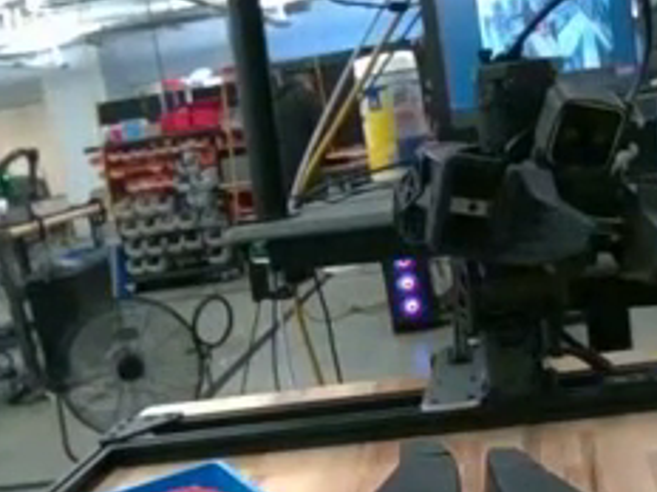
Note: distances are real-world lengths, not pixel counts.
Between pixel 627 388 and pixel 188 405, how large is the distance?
39.1 centimetres

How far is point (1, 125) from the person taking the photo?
505.7 centimetres

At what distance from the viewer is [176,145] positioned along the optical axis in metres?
4.011

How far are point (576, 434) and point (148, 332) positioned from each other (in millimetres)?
2911

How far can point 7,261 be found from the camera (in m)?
3.599

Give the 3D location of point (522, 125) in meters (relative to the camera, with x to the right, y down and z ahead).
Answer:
(0.132, -0.080, 0.623)

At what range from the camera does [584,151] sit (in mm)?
587

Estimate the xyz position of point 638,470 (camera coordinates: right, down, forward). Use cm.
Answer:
(20.1, 14.6, 57.2)

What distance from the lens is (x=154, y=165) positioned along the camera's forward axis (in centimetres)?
400.9

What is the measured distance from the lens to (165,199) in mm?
3999

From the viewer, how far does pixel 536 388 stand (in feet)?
2.348

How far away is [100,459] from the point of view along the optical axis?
74.0 centimetres

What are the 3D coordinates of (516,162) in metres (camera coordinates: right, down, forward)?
(0.124, -0.054, 0.603)

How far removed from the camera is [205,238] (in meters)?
3.961

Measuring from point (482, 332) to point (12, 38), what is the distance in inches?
191.23
